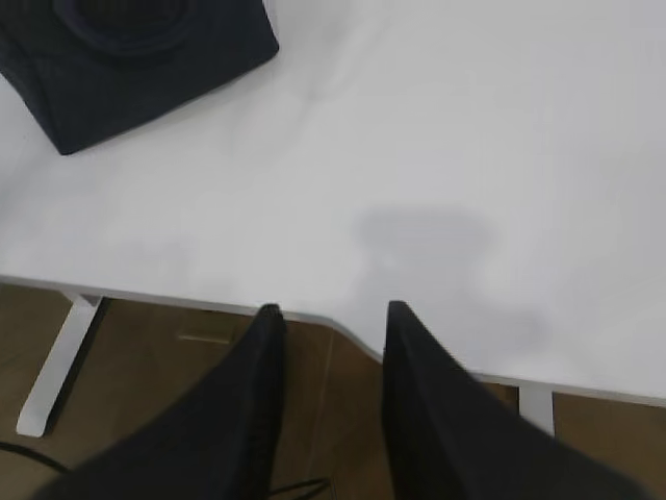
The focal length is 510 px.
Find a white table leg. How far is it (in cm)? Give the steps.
Position in the image: (51, 375)
Endpoints: (44, 360), (69, 370)
Span in pixels = sqrt((69 - 44)^2 + (370 - 360)^2) = 27 px
Actual span: about 6.9 cm
Depth = focal length * actual span / span in pixels = 510 * 6.9 / 27 = 130.3 cm
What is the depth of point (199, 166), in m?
0.454
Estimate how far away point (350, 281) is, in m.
0.384
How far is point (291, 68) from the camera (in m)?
0.515
